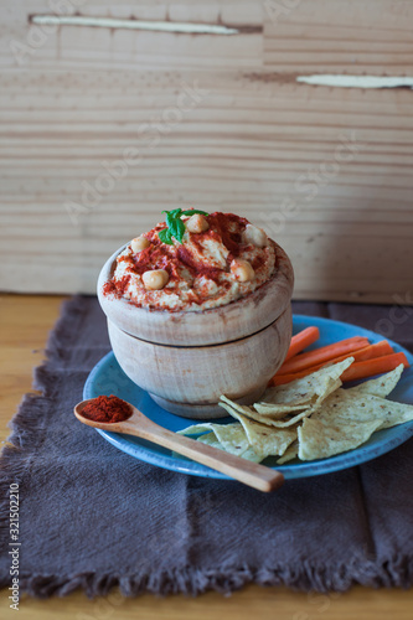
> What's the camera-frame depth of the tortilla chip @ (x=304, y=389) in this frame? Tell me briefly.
Looks like 59.3 centimetres.
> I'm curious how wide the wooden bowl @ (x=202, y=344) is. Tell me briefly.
Looks like 9.9 centimetres.
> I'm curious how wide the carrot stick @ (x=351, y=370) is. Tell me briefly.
Around 1.4 centimetres, I'd say.
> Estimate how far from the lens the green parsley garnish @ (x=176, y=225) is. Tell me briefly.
The depth is 57.1 centimetres.
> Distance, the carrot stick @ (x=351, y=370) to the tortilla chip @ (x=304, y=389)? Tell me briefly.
Looks like 3.8 centimetres.
